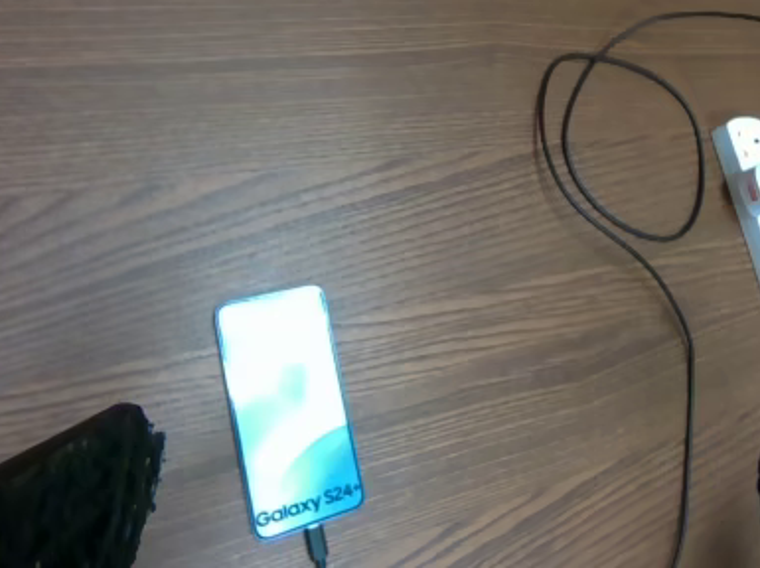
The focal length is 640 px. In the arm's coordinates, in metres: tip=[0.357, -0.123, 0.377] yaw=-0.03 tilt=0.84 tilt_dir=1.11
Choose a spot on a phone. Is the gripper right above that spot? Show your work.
Phone: pixel (281, 373)
Going straight down, the gripper lands at: (222, 410)
Offset right in the image ≈ 0.035 m
Offset up in the image ≈ 0.025 m
Image right, in the arm's axes = (cos(yaw), sin(yaw)) = (cos(-0.03), sin(-0.03)) = (1.000, -0.030)
Image up, in the arm's axes = (-sin(yaw), cos(yaw)) = (0.030, 1.000)
Move = offset right * image right + offset up * image up = 0.035 * (1.000, -0.030) + 0.025 * (0.030, 1.000) = (0.036, 0.024) m
Goal = tip + move = (0.357, -0.123) + (0.036, 0.024) = (0.393, -0.099) m
Distance to move = sqrt(0.036^2 + 0.024^2) = 0.043 m
Lined up (within 0.02 m)? 0.043 >= 0.02, so no
